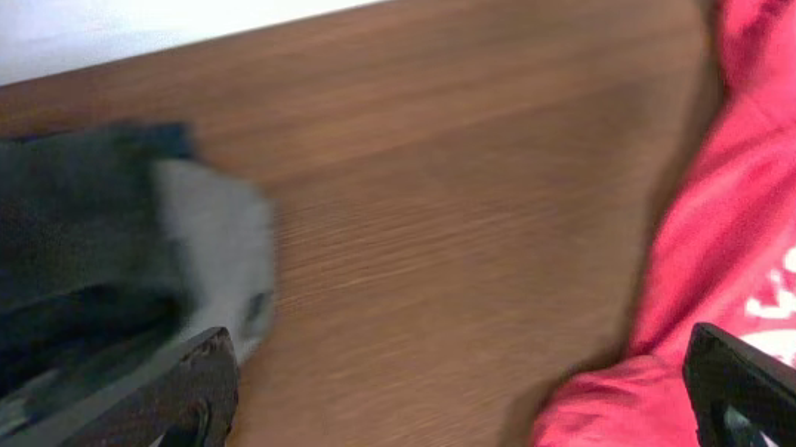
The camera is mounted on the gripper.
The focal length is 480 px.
gripper tip distance to the fabric @ column 793, row 253: 39 centimeters
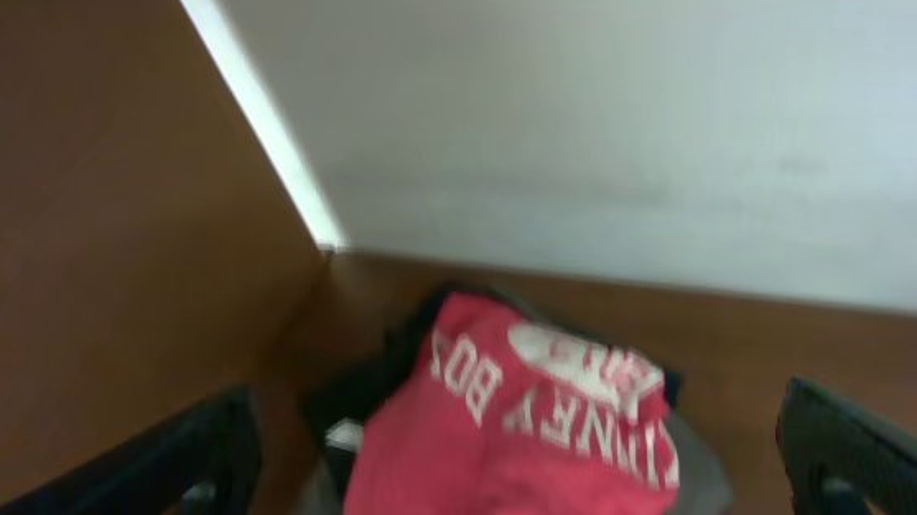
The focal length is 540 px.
gripper tip distance to the fabric @ column 519, row 431: 27 centimeters
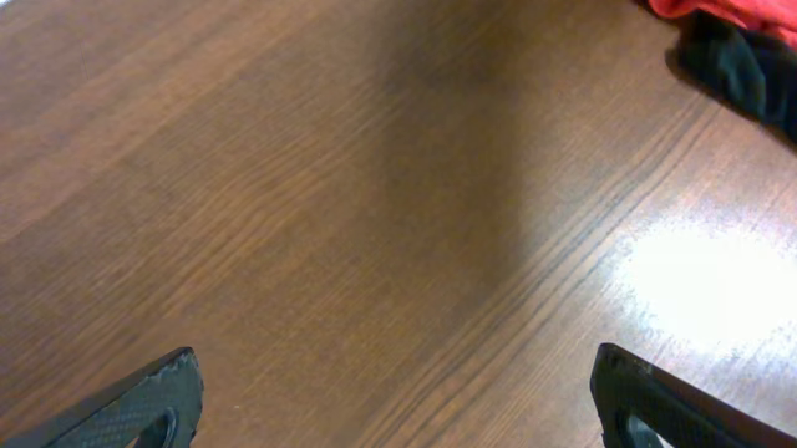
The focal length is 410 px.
gripper tip distance to the fabric @ column 735, row 60: 37 centimeters
